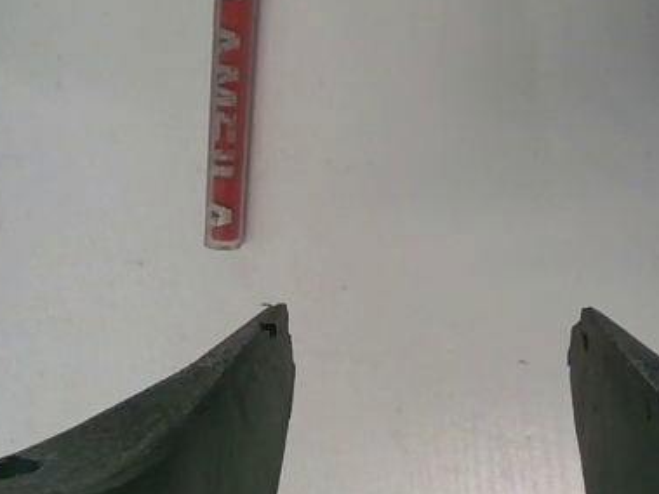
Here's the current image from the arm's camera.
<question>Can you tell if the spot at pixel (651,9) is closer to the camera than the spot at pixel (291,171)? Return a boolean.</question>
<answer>true</answer>
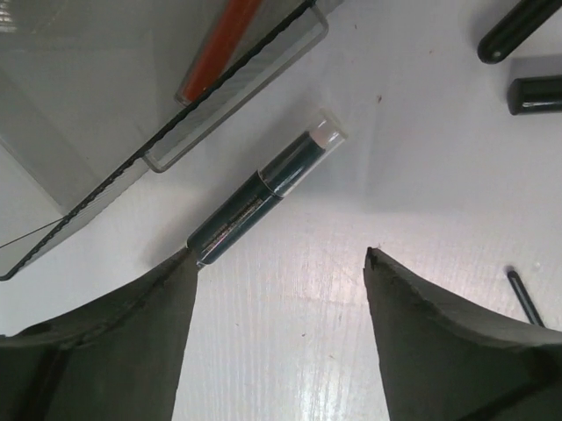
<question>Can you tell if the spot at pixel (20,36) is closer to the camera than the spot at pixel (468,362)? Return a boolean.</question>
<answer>false</answer>
